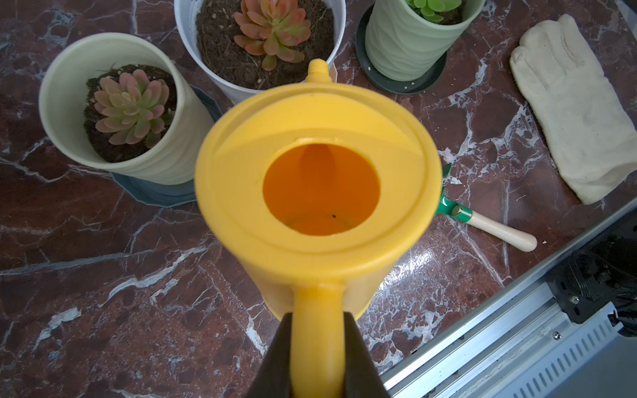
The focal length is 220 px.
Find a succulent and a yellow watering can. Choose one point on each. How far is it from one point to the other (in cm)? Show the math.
Succulent: at (273, 24), depth: about 18.0 cm
Yellow watering can: at (295, 140), depth: about 8.8 cm
Difference in the image plane: about 11.3 cm
Depth difference = 18.0 - 8.8 = 9.2 cm
Straight-line distance = sqrt(difference in the image plane^2 + depth difference^2) = sqrt(11.3^2 + 9.2^2) = 14.6 cm
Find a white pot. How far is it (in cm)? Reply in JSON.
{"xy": [167, 165], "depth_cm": 20.1}
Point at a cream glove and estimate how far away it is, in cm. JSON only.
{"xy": [567, 90], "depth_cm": 33.0}
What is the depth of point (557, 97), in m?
0.33
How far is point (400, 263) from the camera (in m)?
0.29
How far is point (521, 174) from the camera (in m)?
0.32
